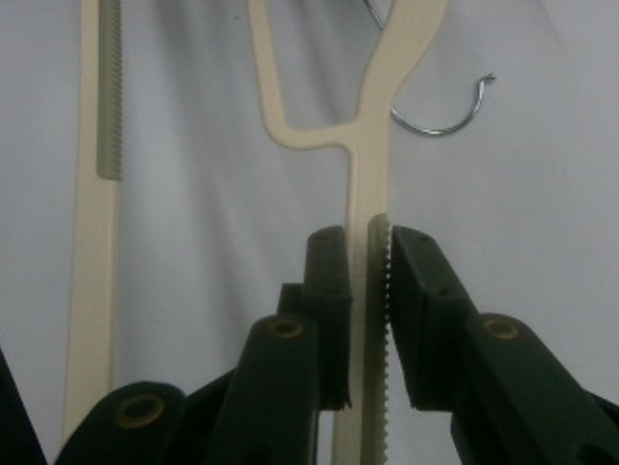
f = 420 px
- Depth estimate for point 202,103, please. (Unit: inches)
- 7.0 inches.
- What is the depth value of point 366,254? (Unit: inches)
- 4.2 inches.
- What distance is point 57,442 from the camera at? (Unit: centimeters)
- 15.8 centimeters.
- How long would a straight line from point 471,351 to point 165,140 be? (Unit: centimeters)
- 15.0 centimeters.
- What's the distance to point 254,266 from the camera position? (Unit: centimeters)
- 17.2 centimeters.
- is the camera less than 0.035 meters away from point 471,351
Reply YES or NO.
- NO.
